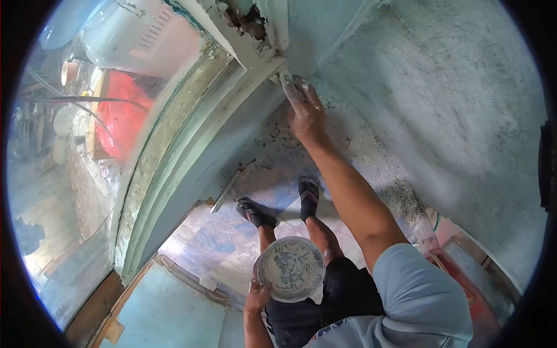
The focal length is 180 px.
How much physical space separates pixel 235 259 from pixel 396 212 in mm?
1204

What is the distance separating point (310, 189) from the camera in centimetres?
96.9

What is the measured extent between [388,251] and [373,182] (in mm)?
872

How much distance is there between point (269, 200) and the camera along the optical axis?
1044mm

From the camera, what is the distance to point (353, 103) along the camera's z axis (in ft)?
2.745

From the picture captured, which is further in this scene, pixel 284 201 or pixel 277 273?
pixel 284 201

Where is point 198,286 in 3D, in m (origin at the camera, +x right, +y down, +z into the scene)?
(-0.695, 1.015, 1.143)

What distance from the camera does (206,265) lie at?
3.891ft

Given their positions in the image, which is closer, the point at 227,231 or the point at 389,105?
the point at 389,105

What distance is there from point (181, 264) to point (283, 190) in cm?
113.0

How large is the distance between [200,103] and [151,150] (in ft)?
0.387

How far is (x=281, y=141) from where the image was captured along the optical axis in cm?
94.8

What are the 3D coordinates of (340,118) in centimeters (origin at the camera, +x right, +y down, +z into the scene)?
(32.7, -26.2, 91.0)

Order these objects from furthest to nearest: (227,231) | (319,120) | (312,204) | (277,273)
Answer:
(227,231)
(312,204)
(277,273)
(319,120)

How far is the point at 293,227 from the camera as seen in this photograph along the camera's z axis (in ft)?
3.538

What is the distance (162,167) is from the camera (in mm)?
269

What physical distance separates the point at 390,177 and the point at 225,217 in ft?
3.544

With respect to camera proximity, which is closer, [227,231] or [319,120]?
[319,120]

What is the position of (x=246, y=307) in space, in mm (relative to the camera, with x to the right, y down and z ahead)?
(-87, 359, 344)

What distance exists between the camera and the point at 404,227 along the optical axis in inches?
41.68

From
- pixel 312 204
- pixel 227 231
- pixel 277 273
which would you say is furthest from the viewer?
pixel 227 231

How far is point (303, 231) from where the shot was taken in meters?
1.085

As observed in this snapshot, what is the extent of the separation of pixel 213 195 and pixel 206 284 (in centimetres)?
85.5
